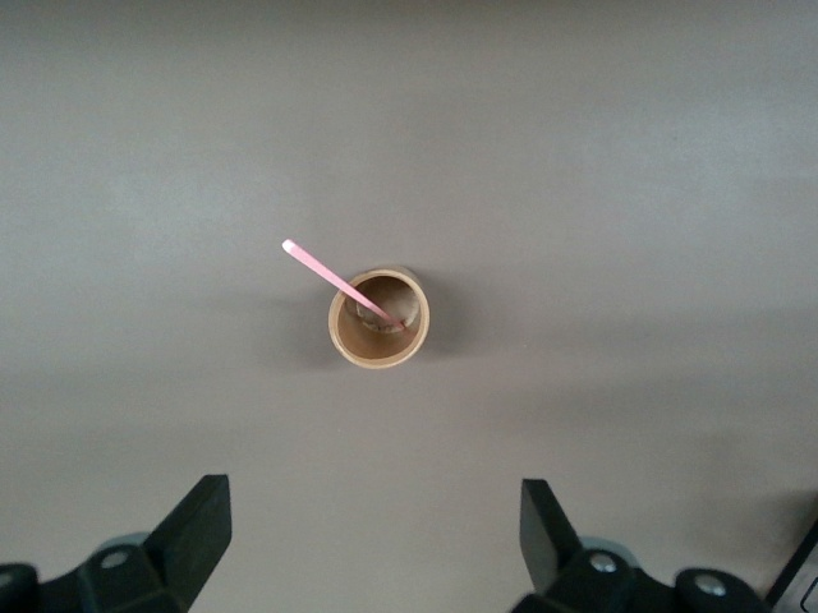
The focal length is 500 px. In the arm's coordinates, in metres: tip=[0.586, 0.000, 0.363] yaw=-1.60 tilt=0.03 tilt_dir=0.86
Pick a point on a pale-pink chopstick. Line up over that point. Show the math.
Pale-pink chopstick: pixel (373, 307)
Spot straight below the gripper: (402, 351)
Error right in the picture: about -0.025 m
Error up in the picture: about 0.034 m
Picture right, in the arm's axes = (cos(yaw), sin(yaw)) = (cos(-1.60), sin(-1.60)) = (-0.029, -1.000)
Picture up, in the arm's axes = (-sin(yaw), cos(yaw)) = (1.000, -0.029)
Move = error right * picture right + error up * picture up = -0.025 * (-0.029, -1.000) + 0.034 * (1.000, -0.029) = (0.035, 0.024) m
Target = tip + move = (0.586, 0.000) + (0.035, 0.024) = (0.621, 0.024) m
Length of the move = sqrt(0.035^2 + 0.024^2) = 0.042 m
Lined up already (within 0.02 m)? 0.042 >= 0.02, so no
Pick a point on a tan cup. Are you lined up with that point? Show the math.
Tan cup: pixel (373, 344)
Spot straight below the gripper: (402, 351)
Error right in the picture: about -0.028 m
Error up in the picture: about -0.003 m
Picture right, in the arm's axes = (cos(yaw), sin(yaw)) = (cos(-1.60), sin(-1.60)) = (-0.029, -1.000)
Picture up, in the arm's axes = (-sin(yaw), cos(yaw)) = (1.000, -0.029)
Move = error right * picture right + error up * picture up = -0.028 * (-0.029, -1.000) + (-0.003) * (1.000, -0.029) = (-0.002, 0.028) m
Target = tip + move = (0.586, 0.000) + (-0.002, 0.028) = (0.584, 0.028) m
Length of the move = sqrt((-0.002)^2 + 0.028^2) = 0.028 m
Lined up (within 0.02 m)? 0.028 >= 0.02, so no
